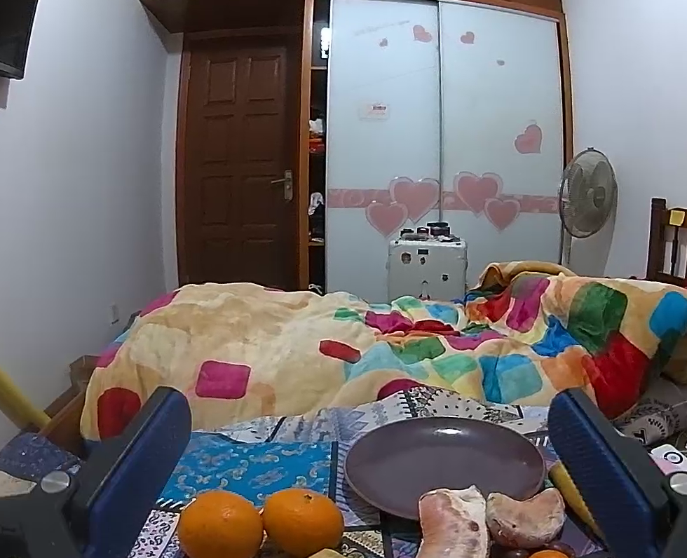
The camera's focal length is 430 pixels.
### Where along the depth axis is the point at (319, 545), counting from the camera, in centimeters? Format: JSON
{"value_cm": 27.4}

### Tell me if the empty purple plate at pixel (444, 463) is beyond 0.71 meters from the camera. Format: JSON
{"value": false}

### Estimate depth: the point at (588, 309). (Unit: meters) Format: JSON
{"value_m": 0.818}

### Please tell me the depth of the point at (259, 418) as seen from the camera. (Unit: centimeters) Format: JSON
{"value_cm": 61.6}

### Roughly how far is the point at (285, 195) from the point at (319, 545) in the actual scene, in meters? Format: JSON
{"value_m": 2.633}

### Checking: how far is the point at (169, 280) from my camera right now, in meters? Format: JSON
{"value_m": 2.847}

